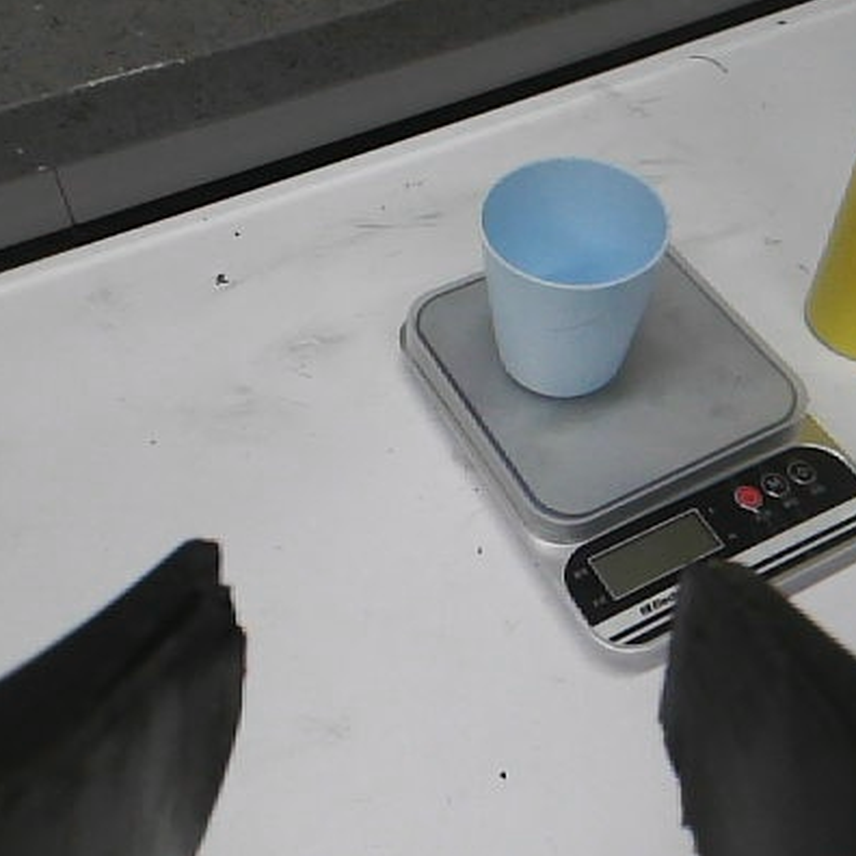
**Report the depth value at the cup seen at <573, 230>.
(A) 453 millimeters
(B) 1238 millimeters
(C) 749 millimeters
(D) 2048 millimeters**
A

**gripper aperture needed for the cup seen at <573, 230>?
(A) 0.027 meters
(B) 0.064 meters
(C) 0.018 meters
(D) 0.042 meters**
B

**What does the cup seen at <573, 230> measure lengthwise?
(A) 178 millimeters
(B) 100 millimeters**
B

